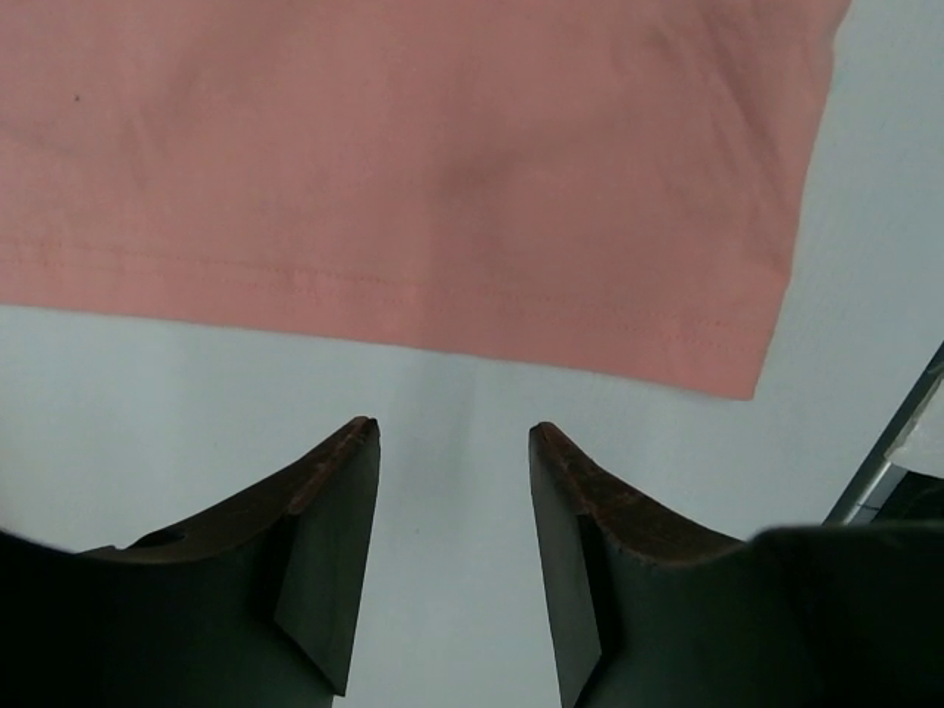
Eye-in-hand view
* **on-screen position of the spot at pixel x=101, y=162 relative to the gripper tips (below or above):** above
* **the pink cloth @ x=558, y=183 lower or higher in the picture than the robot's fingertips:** higher
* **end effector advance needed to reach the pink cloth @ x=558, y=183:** 0.076 m
